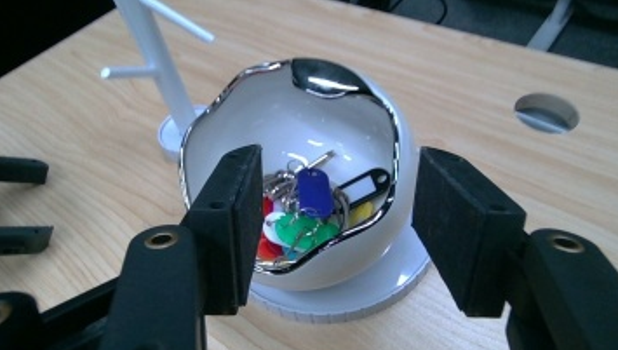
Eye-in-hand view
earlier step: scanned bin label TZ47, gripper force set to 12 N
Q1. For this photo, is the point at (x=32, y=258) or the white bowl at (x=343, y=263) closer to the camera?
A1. That's the white bowl at (x=343, y=263).

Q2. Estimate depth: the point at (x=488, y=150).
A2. Roughly 0.302 m from the viewpoint.

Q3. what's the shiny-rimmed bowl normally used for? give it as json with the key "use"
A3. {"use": "holding small items"}

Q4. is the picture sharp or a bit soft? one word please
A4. soft

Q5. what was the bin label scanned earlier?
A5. the bin label was TZ47.

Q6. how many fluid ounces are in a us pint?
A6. there are 16 fluid ounces in a us pint.

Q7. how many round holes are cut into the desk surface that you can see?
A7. there's one round hole in the desk.

